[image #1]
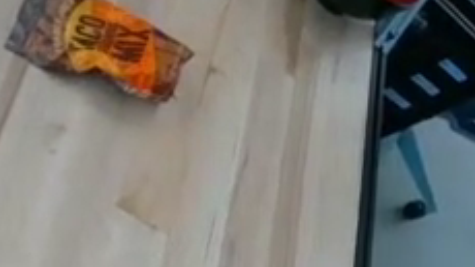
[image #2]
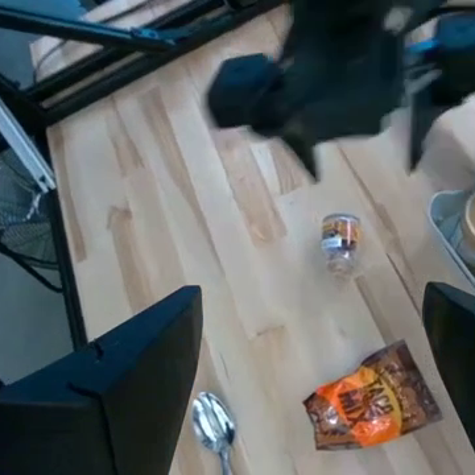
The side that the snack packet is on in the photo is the right.
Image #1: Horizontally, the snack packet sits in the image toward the left.
